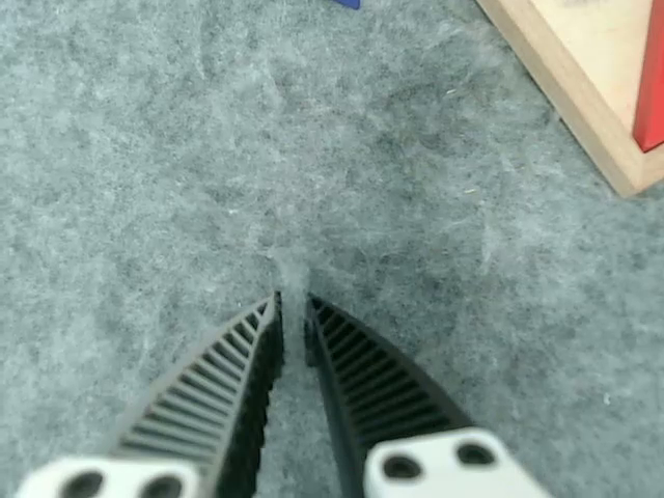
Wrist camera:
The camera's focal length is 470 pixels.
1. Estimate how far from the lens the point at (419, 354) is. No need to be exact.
Its depth is about 15 cm.
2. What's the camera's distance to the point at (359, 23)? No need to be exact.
17 cm or so.
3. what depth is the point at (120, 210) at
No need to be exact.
Roughly 16 cm from the viewpoint.
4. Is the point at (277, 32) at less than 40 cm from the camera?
Yes.
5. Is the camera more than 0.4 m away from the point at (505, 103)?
No.
